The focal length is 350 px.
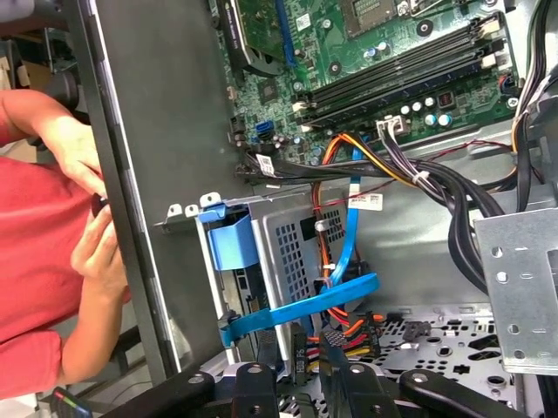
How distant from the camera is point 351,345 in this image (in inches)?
6.95

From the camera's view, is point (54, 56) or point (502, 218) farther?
point (54, 56)

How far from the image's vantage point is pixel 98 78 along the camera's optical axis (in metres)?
0.234

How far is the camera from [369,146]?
0.274m

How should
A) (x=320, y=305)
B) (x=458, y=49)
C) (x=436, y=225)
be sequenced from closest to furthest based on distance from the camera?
(x=320, y=305) < (x=458, y=49) < (x=436, y=225)

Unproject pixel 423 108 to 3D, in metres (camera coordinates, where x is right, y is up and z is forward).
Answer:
(0.112, 0.080, 0.263)

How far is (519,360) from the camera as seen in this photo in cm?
12.9

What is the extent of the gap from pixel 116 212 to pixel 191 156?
8.8 cm

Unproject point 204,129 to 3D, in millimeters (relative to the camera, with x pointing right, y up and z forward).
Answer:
(-68, 79, 326)

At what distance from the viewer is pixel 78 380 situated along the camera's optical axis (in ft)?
2.145

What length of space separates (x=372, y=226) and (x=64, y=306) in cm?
63.1

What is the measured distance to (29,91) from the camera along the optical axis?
659 mm

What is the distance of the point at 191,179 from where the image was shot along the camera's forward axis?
0.296 meters

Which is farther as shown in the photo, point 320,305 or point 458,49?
point 458,49

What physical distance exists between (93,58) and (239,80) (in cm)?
15.3

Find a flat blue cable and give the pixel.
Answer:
(301, 309)

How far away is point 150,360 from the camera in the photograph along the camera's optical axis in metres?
0.241

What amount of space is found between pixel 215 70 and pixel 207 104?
0.048 metres
